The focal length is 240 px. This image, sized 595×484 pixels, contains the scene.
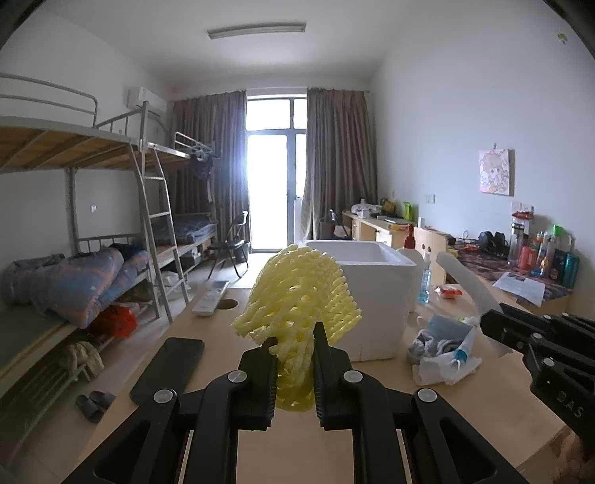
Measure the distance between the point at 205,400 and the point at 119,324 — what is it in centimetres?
182.7

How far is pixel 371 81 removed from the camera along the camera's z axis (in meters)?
3.248

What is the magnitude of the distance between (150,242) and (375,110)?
3.530 metres

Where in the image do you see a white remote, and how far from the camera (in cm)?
(213, 298), 53.6 cm

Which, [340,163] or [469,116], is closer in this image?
[469,116]

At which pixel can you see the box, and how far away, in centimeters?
[395,264], 31.2 centimeters

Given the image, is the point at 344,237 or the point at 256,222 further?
the point at 256,222

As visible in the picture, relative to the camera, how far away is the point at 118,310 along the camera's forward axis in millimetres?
1386

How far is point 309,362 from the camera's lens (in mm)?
94

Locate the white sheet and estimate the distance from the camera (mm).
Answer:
(467,280), 152 mm

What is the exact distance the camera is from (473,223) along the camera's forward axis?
1.417 metres

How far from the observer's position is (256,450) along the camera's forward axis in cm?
18.8

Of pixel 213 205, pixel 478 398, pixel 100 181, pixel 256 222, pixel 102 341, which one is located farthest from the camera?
pixel 256 222

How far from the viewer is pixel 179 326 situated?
1.425 feet

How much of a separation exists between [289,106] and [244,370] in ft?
13.624

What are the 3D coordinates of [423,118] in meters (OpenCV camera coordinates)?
(1.250, -1.264, 1.995)

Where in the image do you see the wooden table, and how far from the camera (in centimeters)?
(292,447), 19.4 centimeters

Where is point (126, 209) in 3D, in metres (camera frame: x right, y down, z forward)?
(-2.206, -0.488, 2.603)

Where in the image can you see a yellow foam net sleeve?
(300, 292)

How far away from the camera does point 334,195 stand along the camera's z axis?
3.628 m

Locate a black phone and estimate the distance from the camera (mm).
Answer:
(169, 367), 298 mm

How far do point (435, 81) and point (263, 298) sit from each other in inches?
98.60

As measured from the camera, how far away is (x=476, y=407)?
0.205 meters
